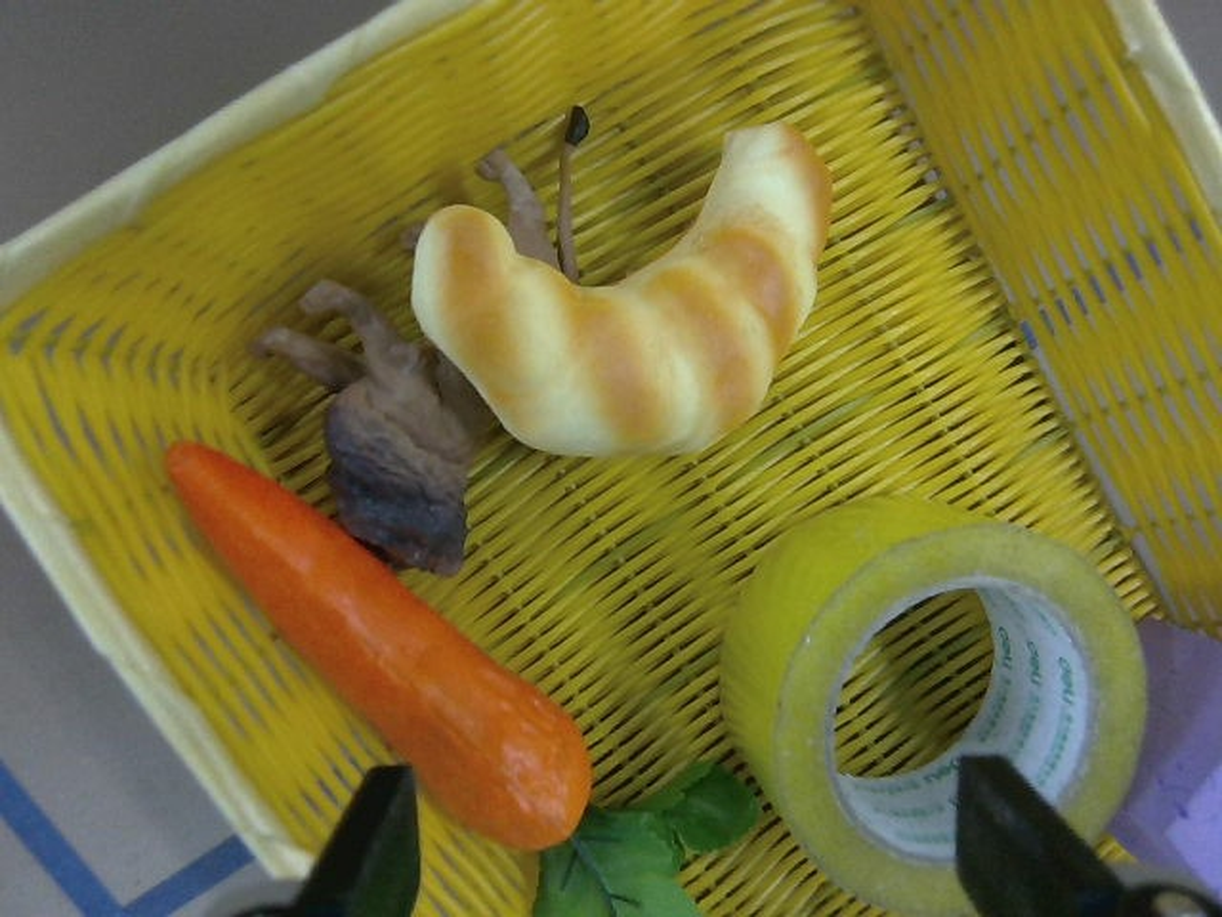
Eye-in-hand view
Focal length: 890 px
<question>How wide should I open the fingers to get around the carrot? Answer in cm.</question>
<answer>3.3 cm</answer>
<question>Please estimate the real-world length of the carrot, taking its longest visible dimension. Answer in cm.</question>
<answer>13.6 cm</answer>
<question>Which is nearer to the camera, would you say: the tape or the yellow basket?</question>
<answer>the yellow basket</answer>
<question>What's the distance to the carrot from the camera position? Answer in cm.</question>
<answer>23.2 cm</answer>
